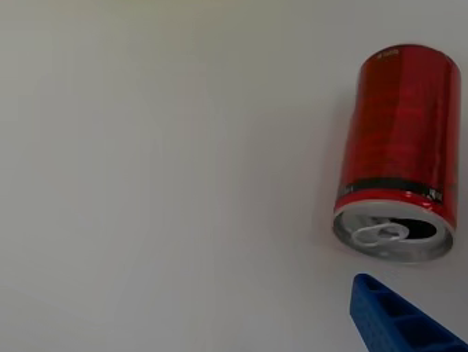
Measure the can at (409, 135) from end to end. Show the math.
Real size: about 11.2 cm
Edges: (387, 259), (426, 46)
Size in pixels = sqrt((426 - 387)^2 + (259 - 46)^2) = 217 px
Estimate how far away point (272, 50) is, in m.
0.369
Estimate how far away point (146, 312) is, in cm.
26.6
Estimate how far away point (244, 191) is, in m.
0.300
